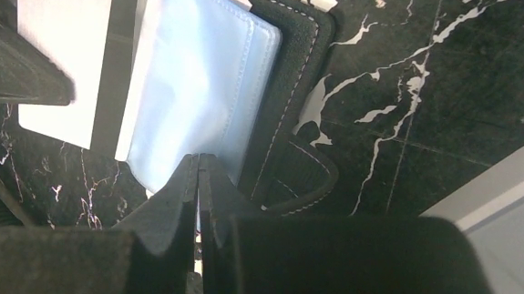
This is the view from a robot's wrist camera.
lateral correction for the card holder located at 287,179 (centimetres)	right 3.1
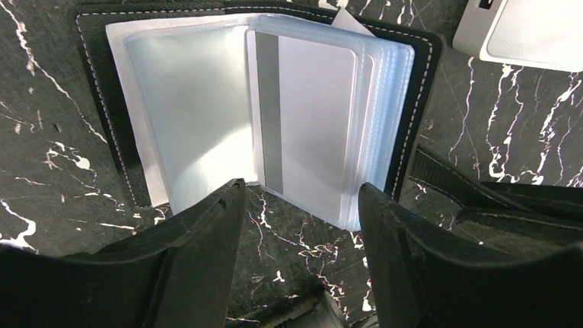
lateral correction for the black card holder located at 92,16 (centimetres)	left 7.9
